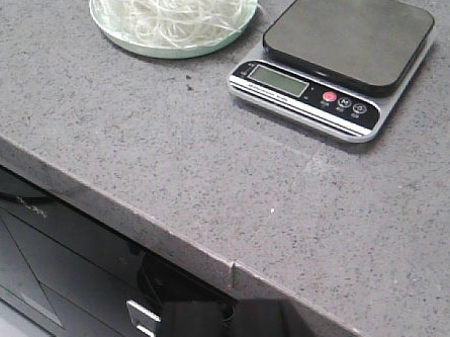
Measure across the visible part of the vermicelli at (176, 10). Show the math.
Physical size ≈ 15.9 cm
Endpoints: (100, 10), (251, 10)
Apparent size = 251 - 100 = 151 px
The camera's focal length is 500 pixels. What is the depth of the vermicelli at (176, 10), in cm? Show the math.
Depth = focal length × physical size / apparent size = 500 × 15.9 / 151 = 52.6 cm
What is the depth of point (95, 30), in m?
0.55
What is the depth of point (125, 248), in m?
0.51
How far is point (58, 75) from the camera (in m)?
0.50
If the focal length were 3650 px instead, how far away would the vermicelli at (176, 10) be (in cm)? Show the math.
Depth = focal length × physical size / apparent size = 3650 × 15.9 / 151 = 384.3 cm
